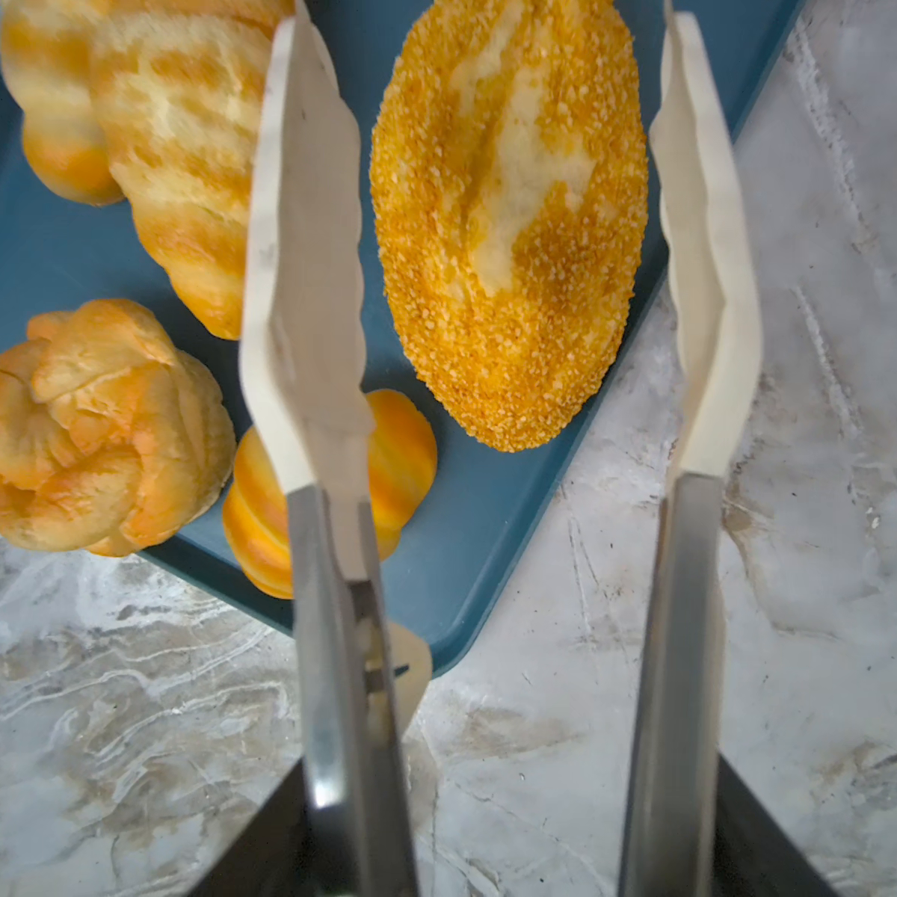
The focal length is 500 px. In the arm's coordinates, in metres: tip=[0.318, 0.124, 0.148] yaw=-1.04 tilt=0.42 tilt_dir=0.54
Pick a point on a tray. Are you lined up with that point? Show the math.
Tray: pixel (25, 253)
Going straight down, the gripper lands at: (515, 559)
Offset right in the image ~ -0.211 m
Offset up in the image ~ 0.120 m
Image right, in the arm's axes = (cos(yaw), sin(yaw)) = (cos(-1.04), sin(-1.04)) = (0.506, -0.862)
Image up, in the arm's axes = (-sin(yaw), cos(yaw)) = (0.862, 0.506)
Move = offset right * image right + offset up * image up = -0.211 * (0.506, -0.862) + 0.120 * (0.862, 0.506) = (-0.003, 0.243) m
New position = tip + move = (0.318, 0.124) + (-0.003, 0.243) = (0.315, 0.367) m
Distance to move = sqrt((-0.003)**2 + 0.243**2) = 0.243 m
Lined up (within 0.02 m)? 0.243 >= 0.02, so no
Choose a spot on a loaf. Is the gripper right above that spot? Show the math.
Loaf: pixel (100, 418)
Going straight down, the gripper lands at: (515, 559)
Offset right in the image ~ -0.150 m
Offset up in the image ~ 0.054 m
Image right, in the arm's axes = (cos(yaw), sin(yaw)) = (cos(-1.04), sin(-1.04)) = (0.506, -0.862)
Image up, in the arm's axes = (-sin(yaw), cos(yaw)) = (0.862, 0.506)
Move = offset right * image right + offset up * image up = -0.150 * (0.506, -0.862) + 0.054 * (0.862, 0.506) = (-0.029, 0.157) m
New position = tip + move = (0.318, 0.124) + (-0.029, 0.157) = (0.289, 0.281) m
Distance to move = sqrt((-0.029)**2 + 0.157**2) = 0.160 m
Lined up (within 0.02 m)? 0.160 >= 0.02, so no
